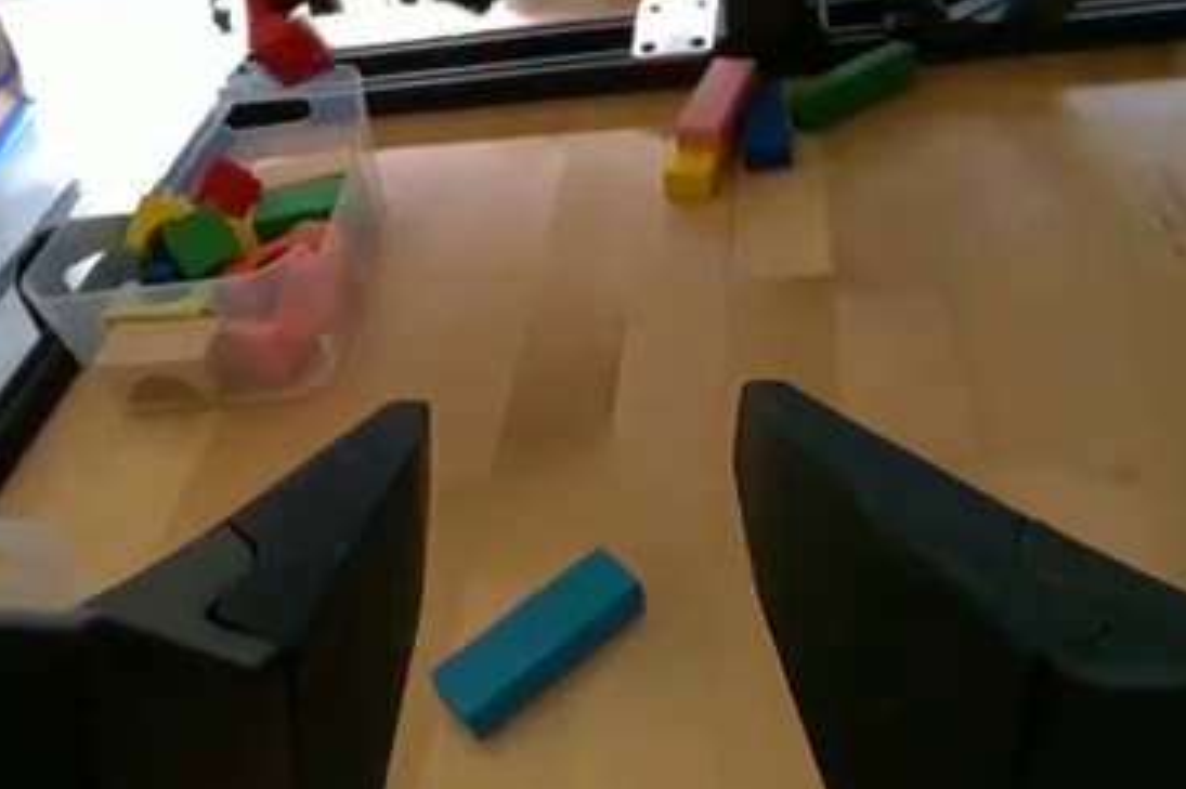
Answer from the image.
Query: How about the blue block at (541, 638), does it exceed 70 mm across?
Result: no
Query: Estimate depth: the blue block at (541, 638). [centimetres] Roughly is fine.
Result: about 36 cm
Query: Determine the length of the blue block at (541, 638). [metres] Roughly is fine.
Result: about 0.08 m
